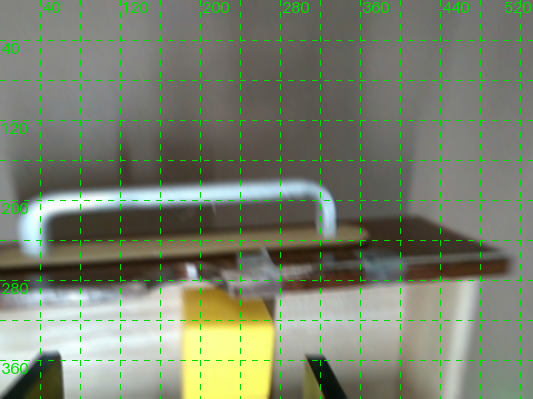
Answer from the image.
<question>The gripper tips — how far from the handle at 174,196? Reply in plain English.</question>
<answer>Straight-line range from the fingertips to the handle at 174,196: 7.2 centimeters.</answer>
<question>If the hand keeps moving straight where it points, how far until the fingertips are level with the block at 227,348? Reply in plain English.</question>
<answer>The remaining forward travel before the fingers are even with the block at 227,348 is 4.1 centimeters.</answer>
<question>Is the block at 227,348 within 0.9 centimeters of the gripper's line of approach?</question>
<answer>No</answer>
